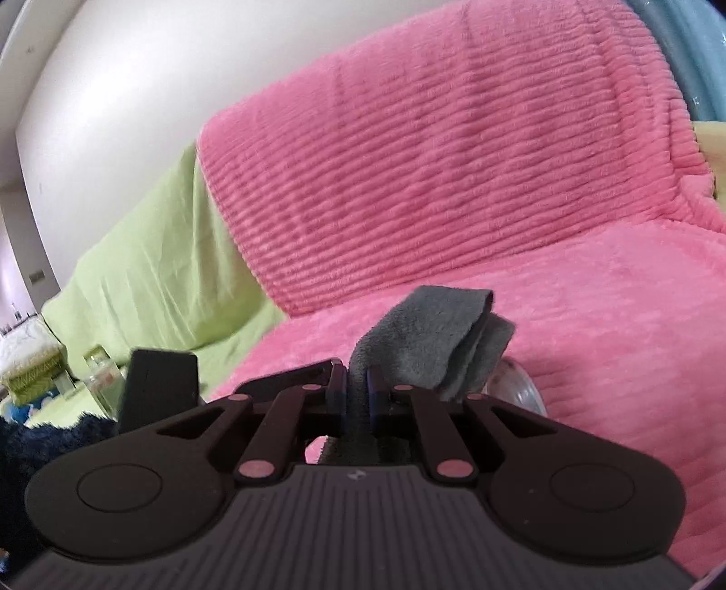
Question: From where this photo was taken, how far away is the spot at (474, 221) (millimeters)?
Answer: 465 millimeters

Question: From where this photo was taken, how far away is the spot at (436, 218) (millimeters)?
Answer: 479 millimeters

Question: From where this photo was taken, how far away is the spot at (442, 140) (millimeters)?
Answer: 435 millimeters

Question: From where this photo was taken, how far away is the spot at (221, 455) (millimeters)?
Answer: 63 millimeters

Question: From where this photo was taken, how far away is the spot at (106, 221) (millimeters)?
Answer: 906 millimeters

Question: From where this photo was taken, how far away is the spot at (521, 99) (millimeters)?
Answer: 382 millimeters

